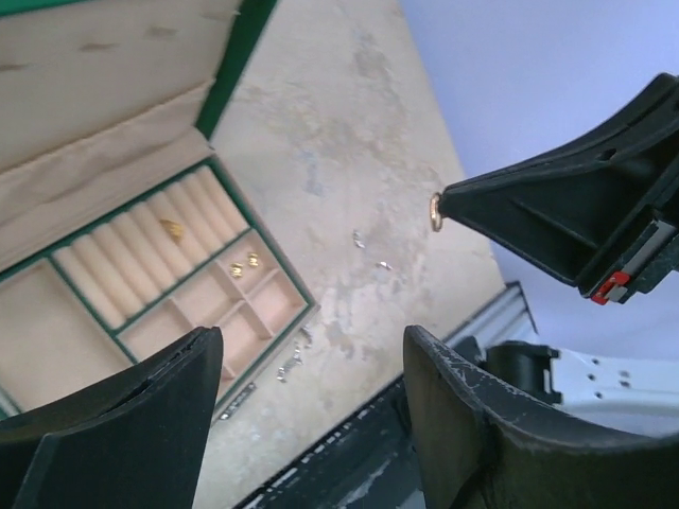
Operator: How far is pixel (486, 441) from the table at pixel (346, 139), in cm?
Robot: approx. 55.3 centimetres
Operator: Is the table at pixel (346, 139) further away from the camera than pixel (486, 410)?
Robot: yes
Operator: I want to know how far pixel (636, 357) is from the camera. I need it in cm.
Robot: approx. 70.9 centimetres
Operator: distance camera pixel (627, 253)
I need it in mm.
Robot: approx. 204 millimetres
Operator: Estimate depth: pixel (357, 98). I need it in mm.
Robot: approx. 629 millimetres
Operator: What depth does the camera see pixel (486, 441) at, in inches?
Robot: approx. 2.8 inches
